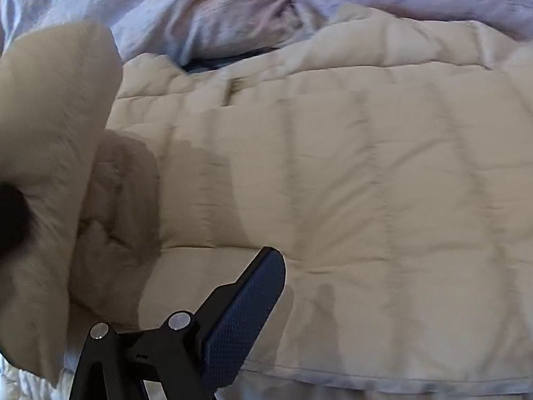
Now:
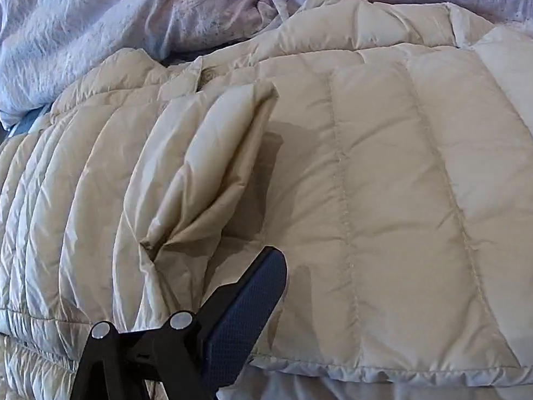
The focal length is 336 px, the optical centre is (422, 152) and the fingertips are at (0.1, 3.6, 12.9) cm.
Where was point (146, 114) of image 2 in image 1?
[173, 123]
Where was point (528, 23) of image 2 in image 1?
out of view
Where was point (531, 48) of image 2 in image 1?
out of view
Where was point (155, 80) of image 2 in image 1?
[180, 88]
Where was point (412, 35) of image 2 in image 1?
[441, 53]
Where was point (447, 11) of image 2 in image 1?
[474, 29]
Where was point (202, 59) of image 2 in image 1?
[228, 69]
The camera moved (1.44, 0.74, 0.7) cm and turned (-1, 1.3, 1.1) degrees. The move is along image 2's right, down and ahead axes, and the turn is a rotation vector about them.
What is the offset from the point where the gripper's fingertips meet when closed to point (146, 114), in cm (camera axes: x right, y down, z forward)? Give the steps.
Match in image 1: (173, 123)
Lens distortion: too large to triangulate
Depth ≈ 18.2 cm
Right of the camera ≈ -20.2 cm
Down from the camera ≈ -2.8 cm
From the fingertips = (right, down, depth) − fingertips = (-20.2, -2.8, 18.2) − (0.1, 3.6, 12.9) = (-20.3, -6.4, 5.3) cm
Between the fingers? no
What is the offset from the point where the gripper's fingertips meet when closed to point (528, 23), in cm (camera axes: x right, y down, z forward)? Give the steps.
Match in image 1: out of view, so can't triangulate
Depth ≈ 26.3 cm
Right of the camera ≈ 9.0 cm
Down from the camera ≈ -11.0 cm
From the fingertips = (right, down, depth) − fingertips = (9.0, -11.0, 26.3) − (0.1, 3.6, 12.9) = (8.9, -14.6, 13.4) cm
Between the fingers? no
